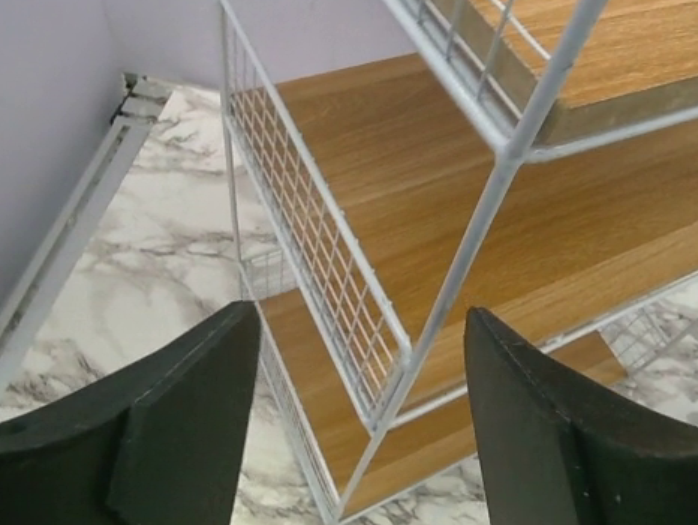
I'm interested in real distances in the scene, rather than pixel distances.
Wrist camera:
How far is point (149,8) from point (397,267)?
=> around 0.480 metres
Let me know the depth of point (409,401).
=> around 0.243 metres
Determine whether point (286,422) or point (532,444) is closer to the camera.
=> point (532,444)
Let me know whether point (165,353) is farther from the camera than 0.2 metres. Yes or no?
=> no
Let me know whether point (149,8) is farther from the camera than 0.9 metres. Yes or no?
=> no
Estimate, in the real 3D scene, the distance from point (225,485) to point (165,353).
=> around 0.028 metres
Which one is farther, camera-wise: point (397,267) or point (225,485)?
=> point (397,267)
